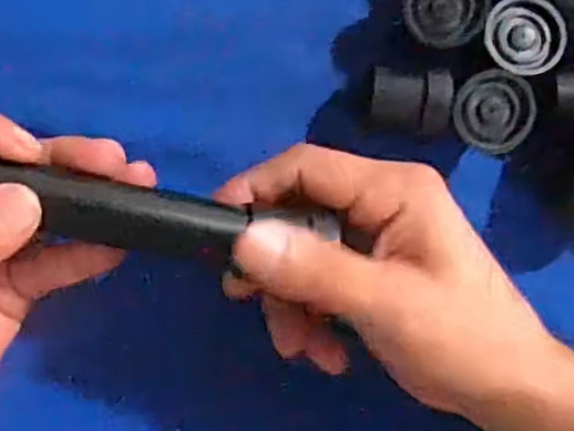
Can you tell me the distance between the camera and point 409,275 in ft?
0.90

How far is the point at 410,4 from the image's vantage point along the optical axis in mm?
339

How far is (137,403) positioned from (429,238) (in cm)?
15.1

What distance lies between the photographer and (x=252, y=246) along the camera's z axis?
25.6cm

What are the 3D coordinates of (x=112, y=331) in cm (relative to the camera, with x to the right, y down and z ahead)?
(-7.8, 5.2, 33.7)

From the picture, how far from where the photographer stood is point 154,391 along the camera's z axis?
33.9 centimetres

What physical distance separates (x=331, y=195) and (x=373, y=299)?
44 mm

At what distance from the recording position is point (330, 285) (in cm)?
26.2

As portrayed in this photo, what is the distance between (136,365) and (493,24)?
0.22m

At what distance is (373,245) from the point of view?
0.29m

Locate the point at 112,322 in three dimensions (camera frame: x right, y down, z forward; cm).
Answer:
(-7.8, 4.8, 33.7)

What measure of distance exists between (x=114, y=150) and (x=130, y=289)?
8.6cm

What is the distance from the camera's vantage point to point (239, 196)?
0.29 meters

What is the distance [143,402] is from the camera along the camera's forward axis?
338mm

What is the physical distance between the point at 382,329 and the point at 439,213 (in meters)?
0.05

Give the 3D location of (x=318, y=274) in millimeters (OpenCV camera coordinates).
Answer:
(10, 20, 260)

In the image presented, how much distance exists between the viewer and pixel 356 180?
0.29m
